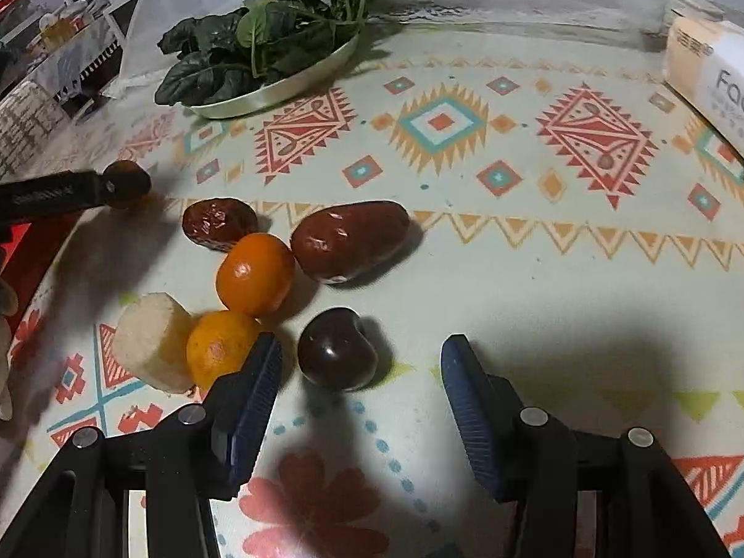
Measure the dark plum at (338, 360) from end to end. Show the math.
True span ≈ 2.8 cm
Edge pixels: (317, 314), (352, 390)
Span in the image = √((352 - 317)² + (390 - 314)²) = 84 px
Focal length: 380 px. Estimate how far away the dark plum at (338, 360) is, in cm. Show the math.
Depth = focal length × true span / span in the image = 380 × 2.8 / 84 = 12.7 cm
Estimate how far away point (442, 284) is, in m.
0.145
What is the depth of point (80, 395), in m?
0.153
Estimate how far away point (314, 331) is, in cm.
12.1
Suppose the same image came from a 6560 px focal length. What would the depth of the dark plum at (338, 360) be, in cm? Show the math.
Depth = focal length × true span / span in the image = 6560 × 2.8 / 84 = 218.7 cm
